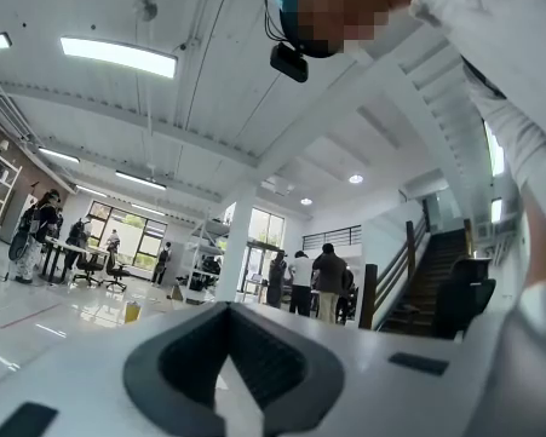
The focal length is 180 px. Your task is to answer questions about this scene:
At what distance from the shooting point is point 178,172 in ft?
11.149

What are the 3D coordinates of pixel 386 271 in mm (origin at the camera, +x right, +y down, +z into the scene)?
(2171, 987, 3282)

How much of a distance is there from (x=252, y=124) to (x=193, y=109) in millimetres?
785

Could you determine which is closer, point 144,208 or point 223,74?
point 223,74

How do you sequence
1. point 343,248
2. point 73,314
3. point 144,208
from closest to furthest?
point 73,314 → point 144,208 → point 343,248

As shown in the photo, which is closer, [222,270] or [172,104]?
[172,104]

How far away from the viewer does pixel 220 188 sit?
3963mm

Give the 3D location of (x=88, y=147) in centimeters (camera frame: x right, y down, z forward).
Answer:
(-375.6, -153.7, 245.6)

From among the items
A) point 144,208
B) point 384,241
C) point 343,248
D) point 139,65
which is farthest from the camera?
point 343,248

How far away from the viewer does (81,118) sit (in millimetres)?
1752

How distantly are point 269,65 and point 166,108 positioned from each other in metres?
1.418

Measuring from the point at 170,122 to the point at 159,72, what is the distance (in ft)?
3.943

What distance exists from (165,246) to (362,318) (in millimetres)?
4828

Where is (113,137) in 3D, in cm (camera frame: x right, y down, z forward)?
(-277.7, -148.8, 230.2)

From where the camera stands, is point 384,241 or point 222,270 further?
point 384,241

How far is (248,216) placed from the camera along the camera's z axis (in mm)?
2996

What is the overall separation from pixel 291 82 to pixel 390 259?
3.574m

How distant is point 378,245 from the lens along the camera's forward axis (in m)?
3.319

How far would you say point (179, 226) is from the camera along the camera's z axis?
15.698 feet

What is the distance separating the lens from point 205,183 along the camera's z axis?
12.497 ft

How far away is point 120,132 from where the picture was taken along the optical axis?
2.210 m

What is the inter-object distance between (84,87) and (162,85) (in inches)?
50.29

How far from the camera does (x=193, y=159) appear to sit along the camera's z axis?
295.0 centimetres
